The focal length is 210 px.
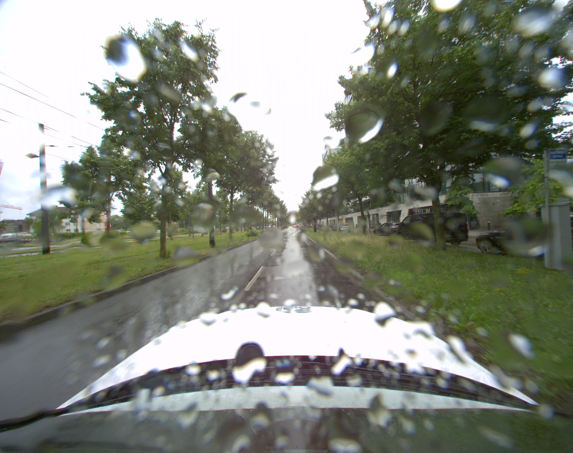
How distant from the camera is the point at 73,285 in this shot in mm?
5493

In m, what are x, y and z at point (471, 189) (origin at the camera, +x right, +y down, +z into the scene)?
(20.33, -3.99, 24.07)

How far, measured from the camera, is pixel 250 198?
90.1 feet

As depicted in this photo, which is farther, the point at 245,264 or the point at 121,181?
the point at 121,181

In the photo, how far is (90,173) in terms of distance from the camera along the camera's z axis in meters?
17.0

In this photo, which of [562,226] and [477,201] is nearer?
[562,226]

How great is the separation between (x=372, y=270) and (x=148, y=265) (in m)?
7.68

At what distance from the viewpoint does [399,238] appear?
12639 millimetres

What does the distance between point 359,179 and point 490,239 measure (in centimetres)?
650

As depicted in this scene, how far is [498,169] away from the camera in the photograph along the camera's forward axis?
7.33 m

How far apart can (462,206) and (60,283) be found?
33802mm

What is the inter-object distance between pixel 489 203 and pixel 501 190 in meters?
2.32

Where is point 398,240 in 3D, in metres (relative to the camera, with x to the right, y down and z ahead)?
(5.96, 0.86, 11.79)

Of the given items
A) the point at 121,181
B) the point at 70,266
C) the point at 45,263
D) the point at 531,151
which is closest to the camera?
the point at 531,151

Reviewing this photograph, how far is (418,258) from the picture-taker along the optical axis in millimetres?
7438

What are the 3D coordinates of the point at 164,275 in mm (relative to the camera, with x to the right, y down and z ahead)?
(-4138, 1615, 7055)

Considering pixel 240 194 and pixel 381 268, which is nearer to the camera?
pixel 381 268

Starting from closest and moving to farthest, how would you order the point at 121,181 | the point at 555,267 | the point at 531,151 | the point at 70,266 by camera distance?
the point at 555,267
the point at 531,151
the point at 70,266
the point at 121,181

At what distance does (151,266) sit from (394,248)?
978 centimetres

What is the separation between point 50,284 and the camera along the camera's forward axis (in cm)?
590

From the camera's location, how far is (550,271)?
4.85 m

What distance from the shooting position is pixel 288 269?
7.23 m

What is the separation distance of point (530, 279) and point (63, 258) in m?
19.5
